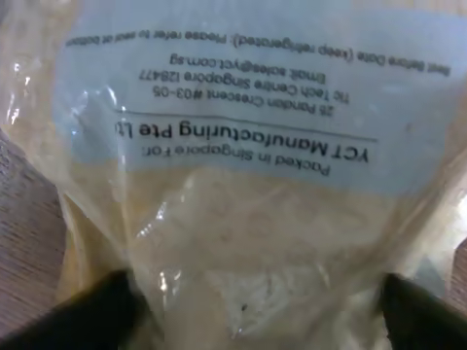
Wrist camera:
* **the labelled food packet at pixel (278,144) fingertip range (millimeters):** 45
